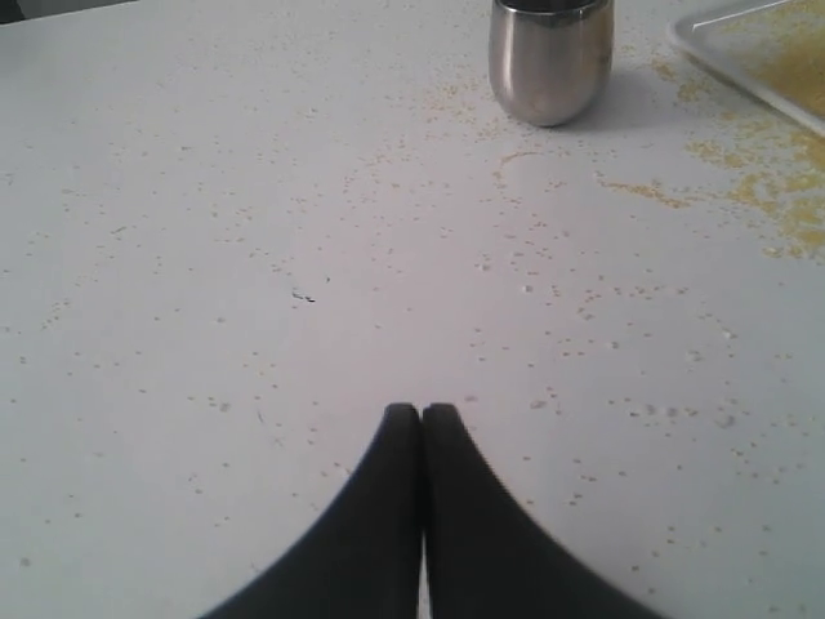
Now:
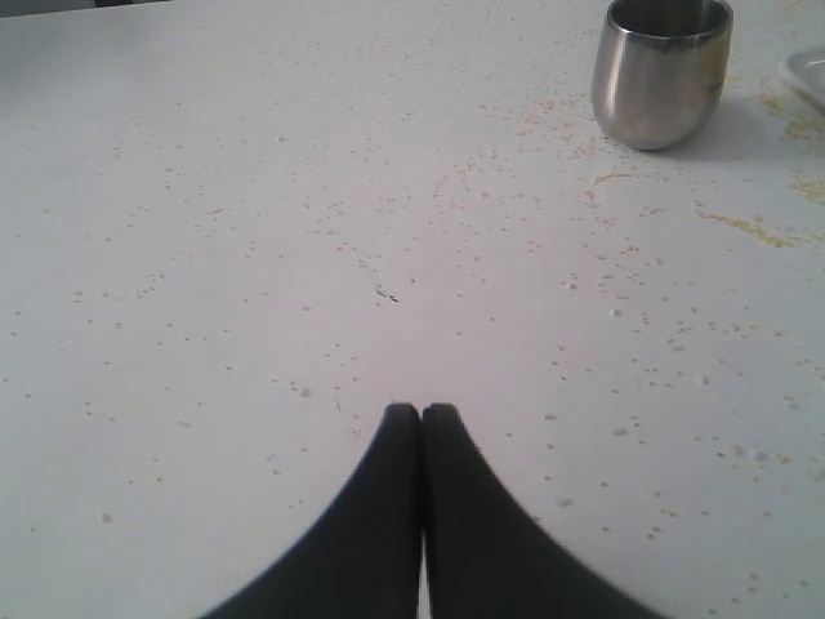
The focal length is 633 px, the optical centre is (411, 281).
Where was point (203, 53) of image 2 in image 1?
[96, 66]
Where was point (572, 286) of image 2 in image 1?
[485, 268]
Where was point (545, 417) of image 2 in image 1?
[466, 399]
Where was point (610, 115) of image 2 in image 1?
[509, 95]
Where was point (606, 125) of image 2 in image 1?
[507, 105]
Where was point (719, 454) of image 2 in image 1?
[632, 414]
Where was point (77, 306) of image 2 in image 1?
out of view
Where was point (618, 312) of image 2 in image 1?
[529, 288]
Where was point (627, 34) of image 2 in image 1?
[514, 13]
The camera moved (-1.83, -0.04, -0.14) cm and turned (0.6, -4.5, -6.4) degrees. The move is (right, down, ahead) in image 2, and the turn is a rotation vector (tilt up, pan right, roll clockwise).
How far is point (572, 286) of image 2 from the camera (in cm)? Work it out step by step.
In image 1: (485, 268)
Lens distortion: small
Without the rotation = (485, 268) rotated by (-0.6, 4.5, 6.4) degrees = (536, 286)
Parallax in x = 536 − 572 = -36 px
Pixels from centre = 536 − 411 = 125 px
Depth = (focal length × move right − pixels from centre × move ahead) / parallax = (633 × (-1.83) − 125 × (-0.14)) / (-36) = (-1158.39 − (-17.5)) / (-36) = -1140.89 / (-36) = 31.7 cm
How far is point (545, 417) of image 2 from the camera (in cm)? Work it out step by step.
In image 1: (466, 399)
Lens distortion: small
Without the rotation = (466, 399) rotated by (-0.6, 4.5, 6.4) degrees = (503, 415)
Parallax in x = 503 − 545 = -42 px
Pixels from centre = 503 − 411 = 92 px
Depth = (focal length × move right − pixels from centre × move ahead) / parallax = (633 × (-1.83) − 92 × (-0.14)) / (-42) = (-1158.39 − (-12.88)) / (-42) = -1145.51 / (-42) = 27.3 cm
